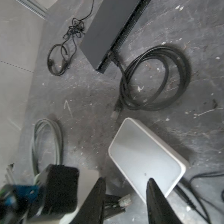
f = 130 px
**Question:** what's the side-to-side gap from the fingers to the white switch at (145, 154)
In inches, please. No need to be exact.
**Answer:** Just about 1 in right.

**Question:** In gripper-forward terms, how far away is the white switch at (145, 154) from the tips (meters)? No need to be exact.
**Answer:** 0.07 m.

